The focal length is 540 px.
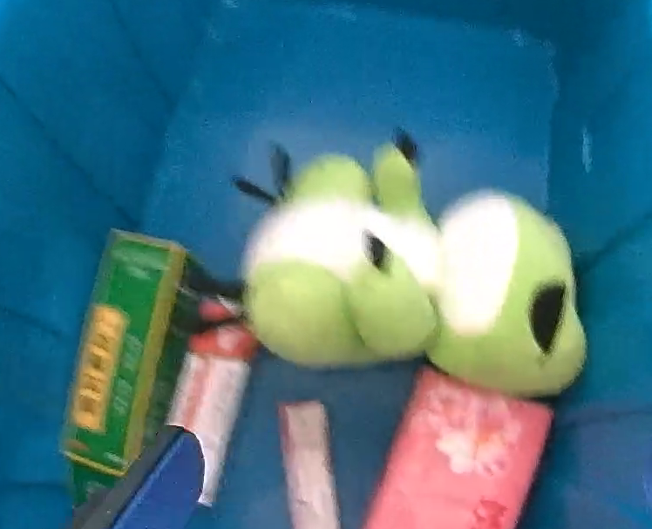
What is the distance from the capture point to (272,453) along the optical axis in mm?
318

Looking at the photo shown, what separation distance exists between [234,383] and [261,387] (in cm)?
2.0

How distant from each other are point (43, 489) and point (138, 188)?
0.204 meters

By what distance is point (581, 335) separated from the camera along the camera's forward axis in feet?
0.834

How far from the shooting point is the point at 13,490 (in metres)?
0.238

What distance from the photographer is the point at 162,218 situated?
36.5 cm

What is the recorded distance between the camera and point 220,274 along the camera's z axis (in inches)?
13.58

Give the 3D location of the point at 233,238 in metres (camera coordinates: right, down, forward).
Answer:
(-0.062, -0.017, 0.354)

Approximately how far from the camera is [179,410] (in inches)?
12.39

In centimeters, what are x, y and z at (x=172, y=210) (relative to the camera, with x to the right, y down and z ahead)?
(-10.8, -3.7, 36.6)

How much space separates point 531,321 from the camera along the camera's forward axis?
247 millimetres

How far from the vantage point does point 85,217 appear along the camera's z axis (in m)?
0.304

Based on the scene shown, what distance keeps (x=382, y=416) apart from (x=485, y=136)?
0.658 ft

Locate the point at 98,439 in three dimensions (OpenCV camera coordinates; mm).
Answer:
(-136, 99, 284)

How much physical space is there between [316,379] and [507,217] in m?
0.151

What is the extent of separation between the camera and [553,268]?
0.825 ft
